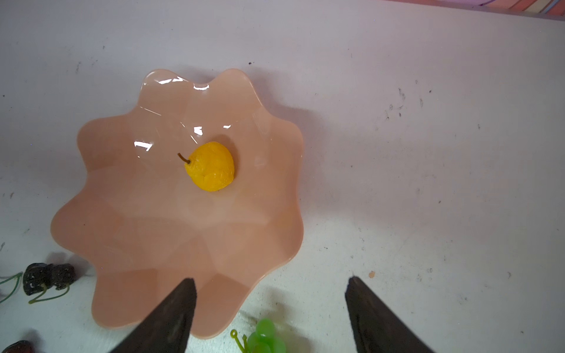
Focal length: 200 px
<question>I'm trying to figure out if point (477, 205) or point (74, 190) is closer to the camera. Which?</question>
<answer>point (477, 205)</answer>
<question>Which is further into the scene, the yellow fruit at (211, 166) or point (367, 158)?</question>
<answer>point (367, 158)</answer>
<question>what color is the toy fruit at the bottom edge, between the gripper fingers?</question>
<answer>Bright green.</answer>
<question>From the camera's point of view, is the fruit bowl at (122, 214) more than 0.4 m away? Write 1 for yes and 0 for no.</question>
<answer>0</answer>
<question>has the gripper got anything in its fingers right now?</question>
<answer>No, the fingers are open with nothing held between them.</answer>
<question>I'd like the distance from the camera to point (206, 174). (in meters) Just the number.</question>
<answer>0.217</answer>
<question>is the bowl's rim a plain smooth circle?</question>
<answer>No, it's wavy and scalloped.</answer>
